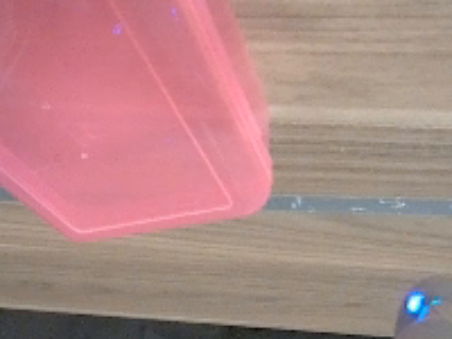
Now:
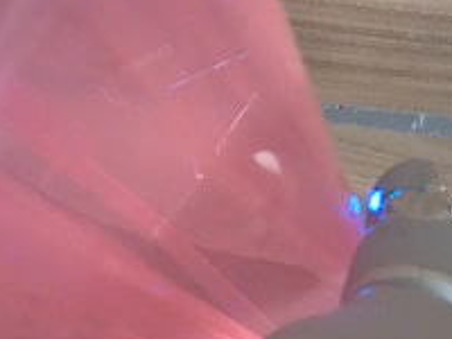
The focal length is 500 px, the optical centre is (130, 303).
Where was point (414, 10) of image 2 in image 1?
[274, 122]
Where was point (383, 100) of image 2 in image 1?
hidden
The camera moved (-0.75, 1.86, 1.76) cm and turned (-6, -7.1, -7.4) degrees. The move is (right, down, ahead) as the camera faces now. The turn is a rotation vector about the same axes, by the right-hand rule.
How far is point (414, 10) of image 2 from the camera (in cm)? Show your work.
Same point in image 1: (274, 122)
Lens distortion: small, but non-square pixels can throw off triangulation
Estimated depth: about 22.3 cm
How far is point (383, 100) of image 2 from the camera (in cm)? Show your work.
Same point in image 1: hidden, so can't triangulate
Estimated depth: about 27.9 cm
